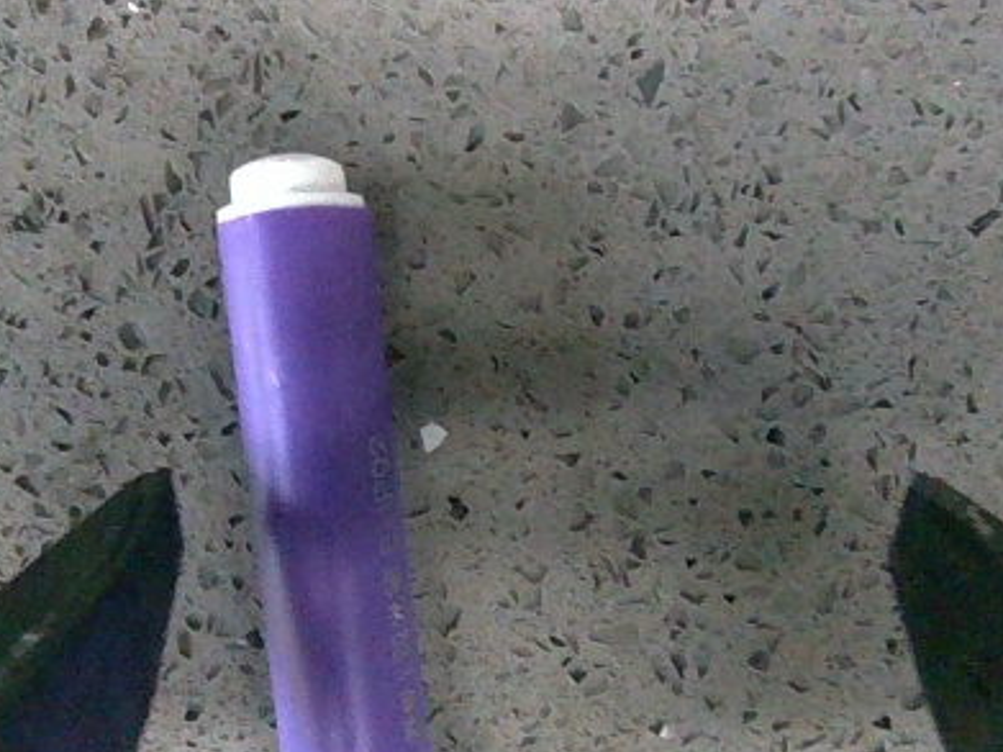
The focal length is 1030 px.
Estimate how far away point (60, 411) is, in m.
0.12
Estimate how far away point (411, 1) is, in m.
0.12
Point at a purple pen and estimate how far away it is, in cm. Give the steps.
Position in the image: (298, 260)
Endpoints: (254, 540), (404, 522)
Apparent size = sqrt((404 - 254)**2 + (540 - 522)**2) = 151 px
Actual size ~ 1.6 cm
Distance = focal length * actual size / apparent size = 1030 * 1.6 / 151 = 10.9 cm
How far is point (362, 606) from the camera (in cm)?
10.4
